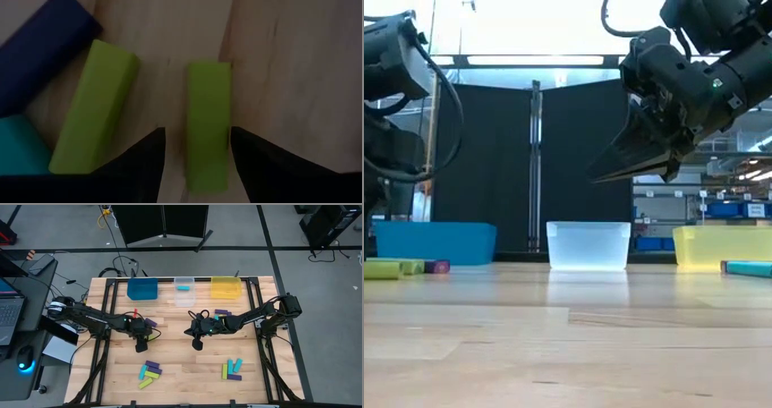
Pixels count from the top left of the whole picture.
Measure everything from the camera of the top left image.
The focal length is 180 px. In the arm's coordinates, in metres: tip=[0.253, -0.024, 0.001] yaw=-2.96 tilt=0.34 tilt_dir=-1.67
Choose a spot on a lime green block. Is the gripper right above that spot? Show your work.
Lime green block: pixel (208, 113)
Going straight down, the gripper lands at: (199, 135)
Offset right in the image ≈ 0.004 m
Offset up in the image ≈ 0.014 m
Image right, in the arm's axes = (cos(yaw), sin(yaw)) = (cos(-2.96), sin(-2.96)) = (-0.984, -0.181)
Image up, in the arm's axes = (-sin(yaw), cos(yaw)) = (0.181, -0.984)
Move = offset right × image right + offset up × image up = 0.004 × (-0.984, -0.181) + 0.014 × (0.181, -0.984) = (-0.001, -0.015) m
Target = tip + move = (0.253, -0.024) + (-0.001, -0.015) = (0.252, -0.039) m
Distance to move = √((-0.001)² + (-0.015)²) = 0.015 m
Lined up (within 0.02 m)? 0.015 < 0.02, so yes
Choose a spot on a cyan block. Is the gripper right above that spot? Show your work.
Cyan block: pixel (16, 147)
Going straight down, the gripper lands at: (199, 135)
Offset right in the image ≈ -0.099 m
Offset up in the image ≈ -0.004 m
Image right, in the arm's axes = (cos(yaw), sin(yaw)) = (cos(-2.96), sin(-2.96)) = (-0.984, -0.181)
Image up, in the arm's axes = (-sin(yaw), cos(yaw)) = (0.181, -0.984)
Move = offset right × image right + offset up × image up = -0.099 × (-0.984, -0.181) + (-0.004) × (0.181, -0.984) = (0.097, 0.022) m
Target = tip + move = (0.253, -0.024) + (0.097, 0.022) = (0.350, -0.002) m
Distance to move = √(0.097² + 0.022²) = 0.099 m
Lined up (within 0.02 m)? 0.099 ≥ 0.02, so no
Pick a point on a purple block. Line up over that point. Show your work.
Purple block: pixel (39, 50)
Going straight down, the gripper lands at: (199, 135)
Offset right in the image ≈ -0.085 m
Offset up in the image ≈ 0.047 m
Image right, in the arm's axes = (cos(yaw), sin(yaw)) = (cos(-2.96), sin(-2.96)) = (-0.984, -0.181)
Image up, in the arm's axes = (-sin(yaw), cos(yaw)) = (0.181, -0.984)
Move = offset right × image right + offset up × image up = -0.085 × (-0.984, -0.181) + 0.047 × (0.181, -0.984) = (0.092, -0.031) m
Target = tip + move = (0.253, -0.024) + (0.092, -0.031) = (0.345, -0.055) m
Distance to move = √(0.092² + (-0.031)²) = 0.097 m
Lined up to begin with (within 0.02 m)? 0.097 ≥ 0.02, so no
